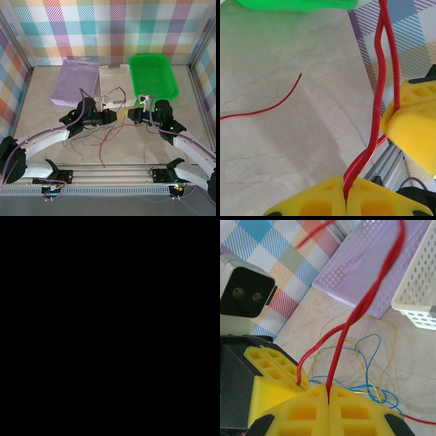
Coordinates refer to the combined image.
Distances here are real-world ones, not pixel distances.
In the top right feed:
Measure how far the spot at <282, 61> and the spot at <360, 0> are from each other.
Answer:
Approximately 42.2 centimeters.
Distance of the spot at <409, 6> from the lens?
Answer:
Approximately 57.1 centimeters.
Report the depth value at the spot at <320, 80>.
Answer:
Approximately 42.3 centimeters.
Next, the distance between the spot at <409, 6> and the spot at <320, 80>.
Answer:
Approximately 36.7 centimeters.
Check which of the spot at <300, 51> and the spot at <340, 107> is farther from the camera.
Answer:
The spot at <340, 107>.
How far does the camera sit from the spot at <310, 30>?
Answer:
Approximately 43.2 centimeters.
Measure the straight-line distance from the spot at <300, 51> to the spot at <310, 30>.
Answer:
Approximately 6.7 centimeters.
